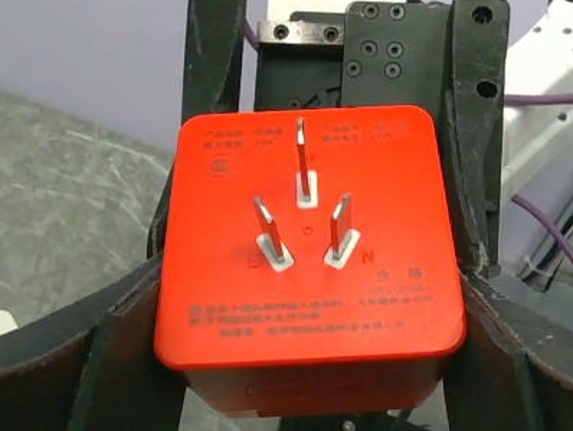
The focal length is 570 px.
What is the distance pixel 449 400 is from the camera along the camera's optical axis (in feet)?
0.42

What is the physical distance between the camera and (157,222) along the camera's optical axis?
0.15m

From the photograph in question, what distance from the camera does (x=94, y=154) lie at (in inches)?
25.42

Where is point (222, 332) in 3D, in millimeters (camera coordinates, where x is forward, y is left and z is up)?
(109, 12, -22)

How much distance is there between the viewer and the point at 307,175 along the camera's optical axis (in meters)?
0.12

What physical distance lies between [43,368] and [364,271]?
5.9 cm

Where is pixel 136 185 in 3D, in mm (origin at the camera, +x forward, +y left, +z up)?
(623, 160, 33)

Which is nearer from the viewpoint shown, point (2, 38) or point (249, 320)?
point (249, 320)

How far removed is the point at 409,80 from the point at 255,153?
10.0 centimetres

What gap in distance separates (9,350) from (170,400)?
47 mm

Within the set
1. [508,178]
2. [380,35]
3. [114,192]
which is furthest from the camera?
[114,192]

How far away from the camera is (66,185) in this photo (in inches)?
22.98

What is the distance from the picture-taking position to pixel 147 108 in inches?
27.83

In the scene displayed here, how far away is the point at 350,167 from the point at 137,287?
0.05m

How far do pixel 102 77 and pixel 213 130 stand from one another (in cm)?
61.7

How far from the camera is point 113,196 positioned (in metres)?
0.59

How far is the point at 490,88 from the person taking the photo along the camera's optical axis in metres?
0.18

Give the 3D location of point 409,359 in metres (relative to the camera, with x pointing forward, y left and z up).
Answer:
(0.104, -0.023, -0.027)

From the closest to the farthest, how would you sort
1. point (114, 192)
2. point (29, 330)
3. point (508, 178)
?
point (29, 330)
point (508, 178)
point (114, 192)

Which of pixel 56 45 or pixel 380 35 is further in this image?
pixel 56 45

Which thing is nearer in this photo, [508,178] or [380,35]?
[380,35]

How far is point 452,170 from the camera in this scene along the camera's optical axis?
155mm

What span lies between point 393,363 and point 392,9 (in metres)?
0.15
